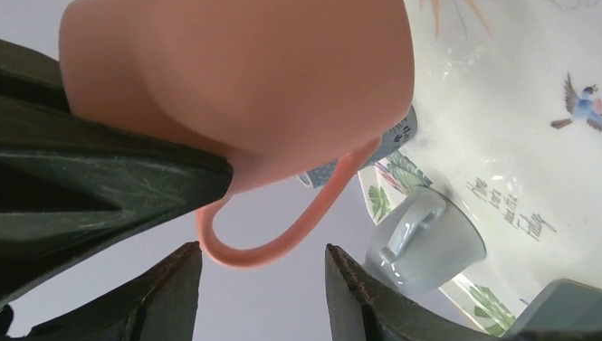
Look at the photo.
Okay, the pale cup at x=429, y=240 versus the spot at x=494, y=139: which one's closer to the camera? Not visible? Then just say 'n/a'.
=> the spot at x=494, y=139
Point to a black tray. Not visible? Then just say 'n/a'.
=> n/a
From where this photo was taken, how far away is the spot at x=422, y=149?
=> 31.1 centimeters
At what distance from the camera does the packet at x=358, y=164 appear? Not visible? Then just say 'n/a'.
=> n/a
